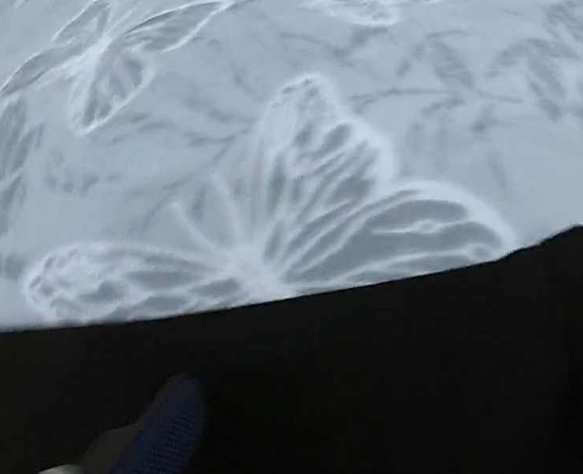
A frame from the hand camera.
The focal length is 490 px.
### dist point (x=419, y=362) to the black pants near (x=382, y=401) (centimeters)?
1.4cm.

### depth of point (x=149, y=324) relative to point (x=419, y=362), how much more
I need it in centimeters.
2.3cm.

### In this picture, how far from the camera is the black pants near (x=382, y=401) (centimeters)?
11.3cm.

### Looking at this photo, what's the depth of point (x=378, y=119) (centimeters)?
17.1cm.

